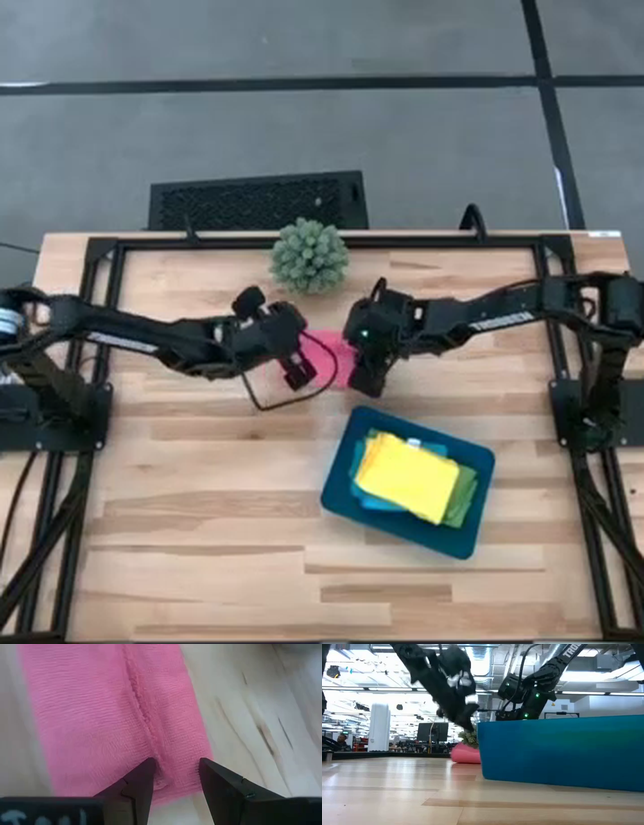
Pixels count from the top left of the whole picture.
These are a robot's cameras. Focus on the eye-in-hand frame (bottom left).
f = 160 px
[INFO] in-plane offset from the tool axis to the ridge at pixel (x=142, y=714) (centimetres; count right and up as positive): (-2.5, 2.7)
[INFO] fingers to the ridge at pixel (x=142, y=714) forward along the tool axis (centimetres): 2.4
